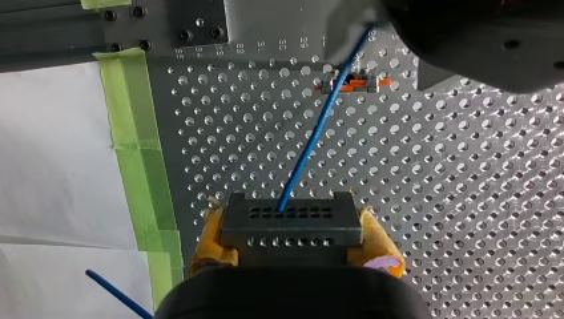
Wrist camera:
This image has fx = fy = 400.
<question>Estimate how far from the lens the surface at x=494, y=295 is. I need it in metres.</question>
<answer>0.415 metres.</answer>
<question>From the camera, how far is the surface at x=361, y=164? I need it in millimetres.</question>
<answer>391 millimetres.</answer>
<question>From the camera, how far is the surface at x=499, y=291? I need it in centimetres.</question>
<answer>41.1 centimetres.</answer>
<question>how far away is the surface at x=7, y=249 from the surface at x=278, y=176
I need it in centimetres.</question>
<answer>35.1 centimetres.</answer>
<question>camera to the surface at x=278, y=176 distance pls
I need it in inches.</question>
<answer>16.0 inches.</answer>
